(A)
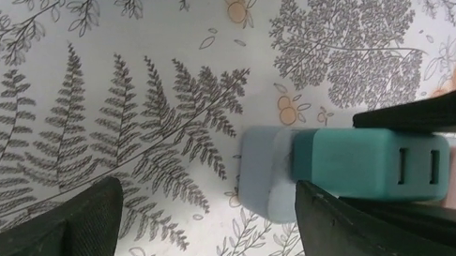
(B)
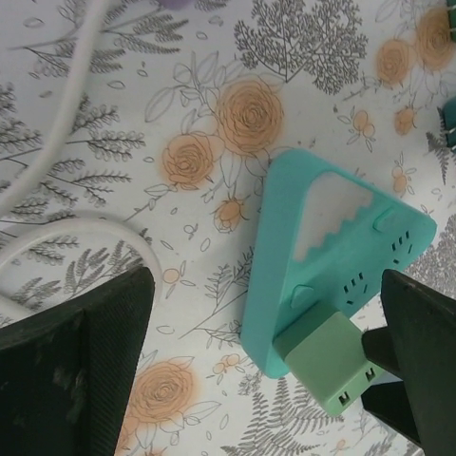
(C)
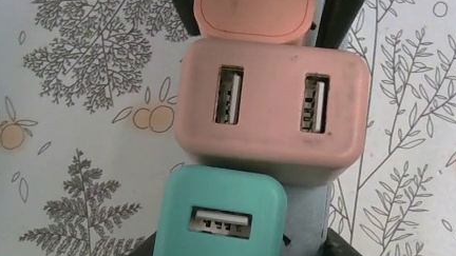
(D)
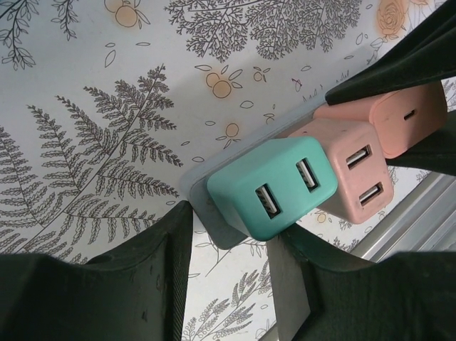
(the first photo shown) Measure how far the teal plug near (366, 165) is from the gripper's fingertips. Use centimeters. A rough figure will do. 6 centimeters.
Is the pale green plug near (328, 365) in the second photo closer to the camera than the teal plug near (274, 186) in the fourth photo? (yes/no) No.
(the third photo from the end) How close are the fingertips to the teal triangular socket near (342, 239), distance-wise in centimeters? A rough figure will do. 7 centimeters.
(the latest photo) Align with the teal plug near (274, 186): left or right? Right.
